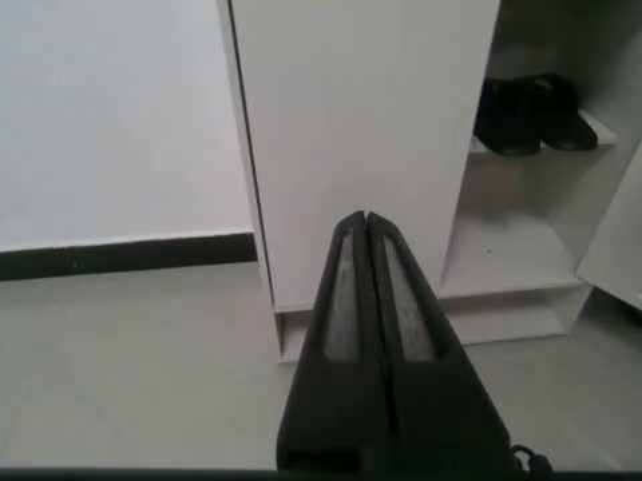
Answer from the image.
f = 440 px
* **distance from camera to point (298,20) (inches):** 13.6
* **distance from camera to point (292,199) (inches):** 17.8
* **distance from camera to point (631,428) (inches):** 23.5
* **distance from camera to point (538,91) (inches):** 22.9
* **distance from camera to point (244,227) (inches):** 31.3
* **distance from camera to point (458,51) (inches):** 15.0
